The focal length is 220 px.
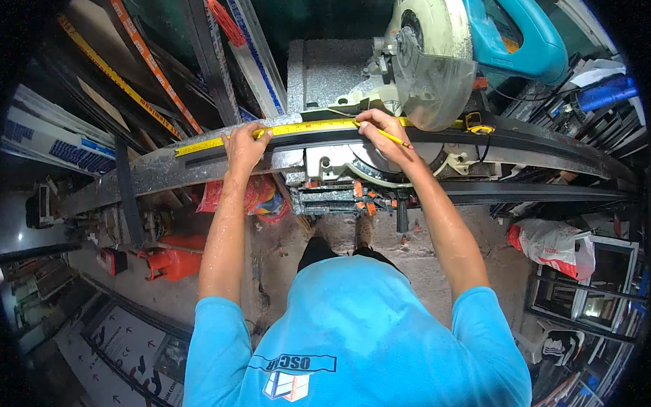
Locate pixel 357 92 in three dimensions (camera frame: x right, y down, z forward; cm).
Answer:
(7.0, -24.5, 43.3)

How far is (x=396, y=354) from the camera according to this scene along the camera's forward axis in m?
0.210

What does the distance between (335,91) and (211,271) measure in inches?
22.57

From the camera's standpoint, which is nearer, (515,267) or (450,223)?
(450,223)

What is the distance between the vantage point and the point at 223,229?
349 mm

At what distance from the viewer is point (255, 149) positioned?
43.2 cm

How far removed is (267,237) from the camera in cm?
143.8

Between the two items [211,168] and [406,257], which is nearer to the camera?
[211,168]

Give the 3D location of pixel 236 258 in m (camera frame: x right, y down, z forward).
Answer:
(-0.152, 0.092, 0.339)

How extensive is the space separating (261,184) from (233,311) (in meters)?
0.807

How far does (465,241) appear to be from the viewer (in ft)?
1.041

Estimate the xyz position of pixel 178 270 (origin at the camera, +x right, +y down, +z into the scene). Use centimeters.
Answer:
(-93.4, 40.4, 109.8)

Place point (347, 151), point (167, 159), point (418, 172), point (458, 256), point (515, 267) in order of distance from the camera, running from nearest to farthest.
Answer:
point (458, 256) → point (418, 172) → point (347, 151) → point (167, 159) → point (515, 267)

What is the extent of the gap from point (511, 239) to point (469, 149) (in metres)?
1.244

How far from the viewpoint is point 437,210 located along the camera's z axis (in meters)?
0.353

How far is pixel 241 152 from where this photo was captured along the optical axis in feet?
1.361

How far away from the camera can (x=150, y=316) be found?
1.371m

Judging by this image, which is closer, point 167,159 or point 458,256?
point 458,256

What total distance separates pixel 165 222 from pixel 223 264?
4.373 ft

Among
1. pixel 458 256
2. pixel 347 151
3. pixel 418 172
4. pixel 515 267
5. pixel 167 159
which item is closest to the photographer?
pixel 458 256

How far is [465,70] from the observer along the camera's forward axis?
169mm

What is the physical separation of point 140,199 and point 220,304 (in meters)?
1.044

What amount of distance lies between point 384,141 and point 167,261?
132.4 cm
